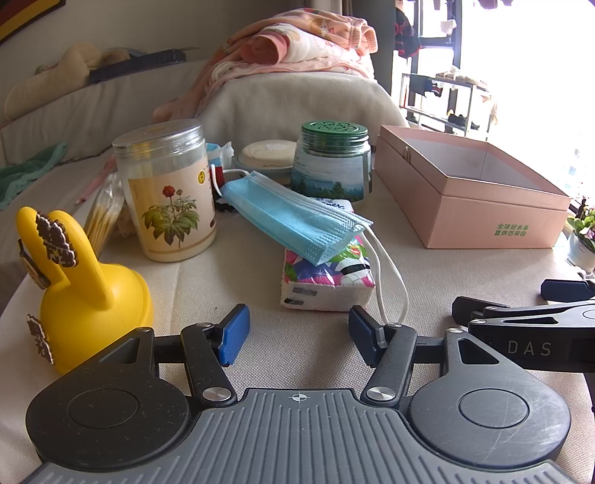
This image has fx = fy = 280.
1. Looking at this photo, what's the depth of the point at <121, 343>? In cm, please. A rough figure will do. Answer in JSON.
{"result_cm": 8}
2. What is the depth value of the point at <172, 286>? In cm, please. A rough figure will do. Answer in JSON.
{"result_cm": 19}
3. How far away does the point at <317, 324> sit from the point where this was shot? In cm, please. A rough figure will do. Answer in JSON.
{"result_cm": 16}
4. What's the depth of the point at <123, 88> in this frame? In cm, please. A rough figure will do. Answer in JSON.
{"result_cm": 72}
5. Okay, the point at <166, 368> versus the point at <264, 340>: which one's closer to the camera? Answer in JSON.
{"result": "point at <166, 368>"}
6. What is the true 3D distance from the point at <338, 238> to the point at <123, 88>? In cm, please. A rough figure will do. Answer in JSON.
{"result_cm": 102}
